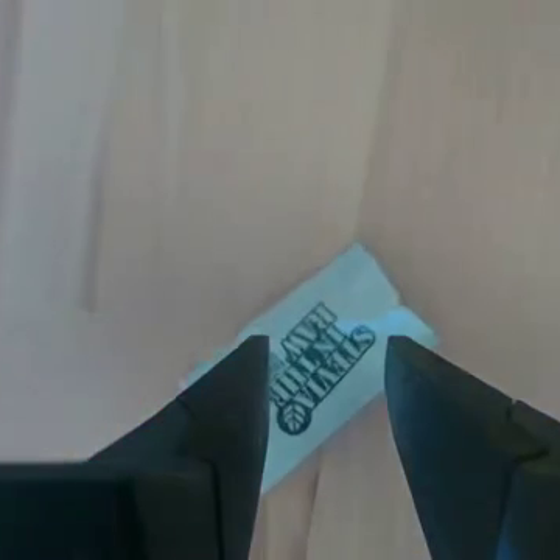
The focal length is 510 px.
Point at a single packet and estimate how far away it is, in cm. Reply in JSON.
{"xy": [319, 371], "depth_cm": 12.7}
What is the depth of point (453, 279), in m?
0.131
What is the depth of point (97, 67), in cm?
13.1
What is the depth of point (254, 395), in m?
0.077
